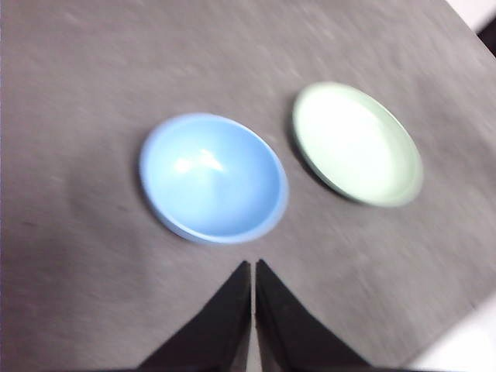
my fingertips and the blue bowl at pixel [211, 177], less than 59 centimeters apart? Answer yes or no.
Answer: Yes
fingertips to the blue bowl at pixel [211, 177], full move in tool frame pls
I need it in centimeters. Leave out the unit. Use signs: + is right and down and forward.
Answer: [-4.6, 5.2, 25.2]
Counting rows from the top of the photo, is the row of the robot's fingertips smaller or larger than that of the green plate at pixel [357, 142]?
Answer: Larger
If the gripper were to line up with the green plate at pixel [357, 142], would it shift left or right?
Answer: right
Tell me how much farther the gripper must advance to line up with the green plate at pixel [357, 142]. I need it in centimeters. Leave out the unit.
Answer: 39.5
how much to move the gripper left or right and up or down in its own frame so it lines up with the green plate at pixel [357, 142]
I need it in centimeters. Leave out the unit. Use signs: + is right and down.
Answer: [14.9, 4.9]
